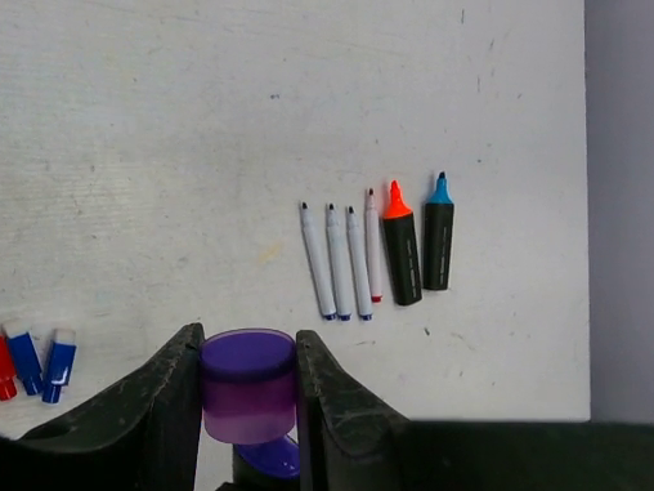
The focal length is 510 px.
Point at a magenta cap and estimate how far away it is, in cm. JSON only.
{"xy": [249, 365], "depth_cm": 11.6}
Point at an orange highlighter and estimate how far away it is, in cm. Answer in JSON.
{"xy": [398, 221], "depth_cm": 39.3}
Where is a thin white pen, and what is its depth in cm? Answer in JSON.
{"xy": [318, 262], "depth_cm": 36.6}
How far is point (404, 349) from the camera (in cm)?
42.4
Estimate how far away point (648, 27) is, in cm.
53.4
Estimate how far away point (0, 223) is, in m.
0.263
